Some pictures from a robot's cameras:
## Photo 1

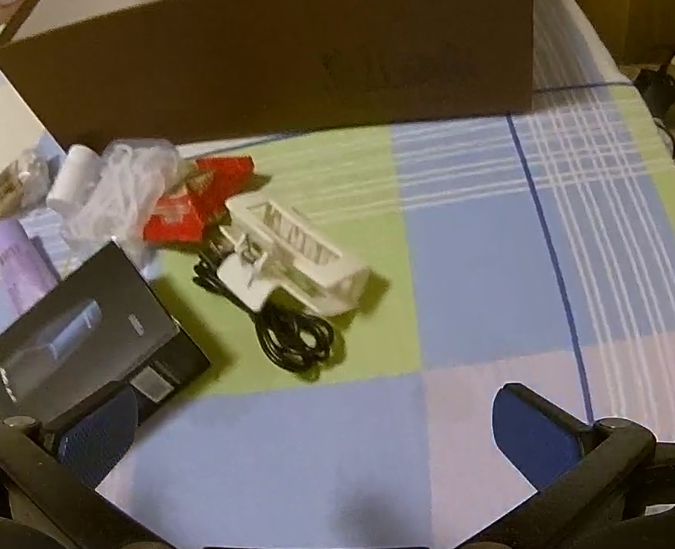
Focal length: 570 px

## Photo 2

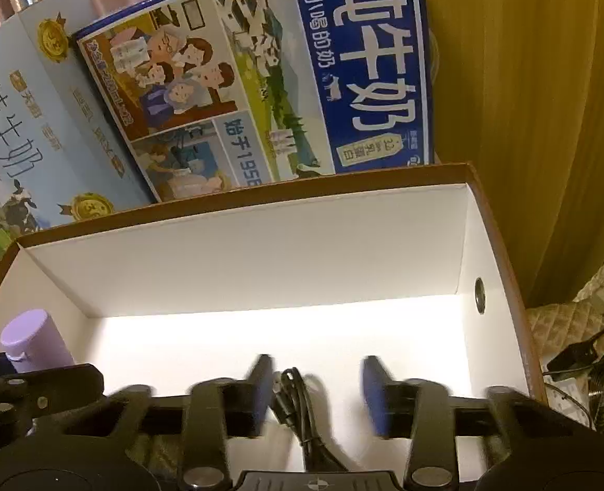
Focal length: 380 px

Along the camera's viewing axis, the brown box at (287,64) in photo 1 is 12.7 inches out.
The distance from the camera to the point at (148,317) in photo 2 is 12.7 inches.
